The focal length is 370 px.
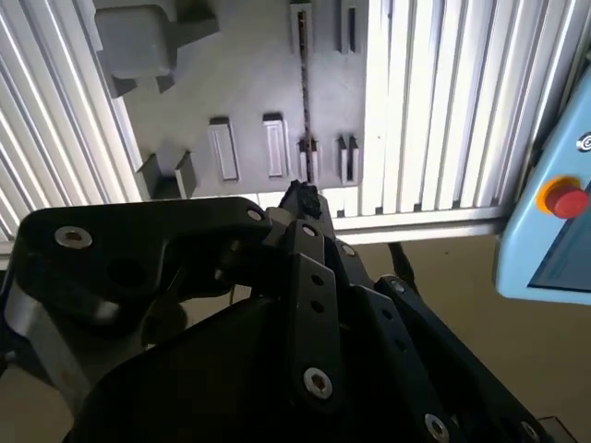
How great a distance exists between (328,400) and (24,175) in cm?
40.5

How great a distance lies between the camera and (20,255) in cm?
6.4

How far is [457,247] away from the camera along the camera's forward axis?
135.7cm

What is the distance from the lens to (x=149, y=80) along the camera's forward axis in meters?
0.302

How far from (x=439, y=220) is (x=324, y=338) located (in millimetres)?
346

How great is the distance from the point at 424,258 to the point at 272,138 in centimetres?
121.4

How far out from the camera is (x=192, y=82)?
30.3 cm

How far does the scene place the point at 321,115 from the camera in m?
0.318

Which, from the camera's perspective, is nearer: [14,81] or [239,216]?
[239,216]

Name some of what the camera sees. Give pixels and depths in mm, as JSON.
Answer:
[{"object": "red button", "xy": [565, 197], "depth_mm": 305}, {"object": "thin dark strip", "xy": [305, 91], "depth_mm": 308}, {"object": "grey fixture plate", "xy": [248, 82], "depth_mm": 303}]

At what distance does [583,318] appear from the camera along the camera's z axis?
1.251 metres

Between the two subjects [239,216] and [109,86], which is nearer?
[239,216]

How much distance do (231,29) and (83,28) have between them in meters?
0.118

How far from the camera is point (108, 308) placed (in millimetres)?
64

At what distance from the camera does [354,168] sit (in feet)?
1.061

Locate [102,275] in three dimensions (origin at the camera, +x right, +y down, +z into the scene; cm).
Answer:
(-3.5, 1.0, 6.7)

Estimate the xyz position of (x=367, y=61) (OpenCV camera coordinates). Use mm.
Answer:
(61, -133, 302)

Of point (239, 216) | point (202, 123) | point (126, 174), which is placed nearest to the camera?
point (239, 216)
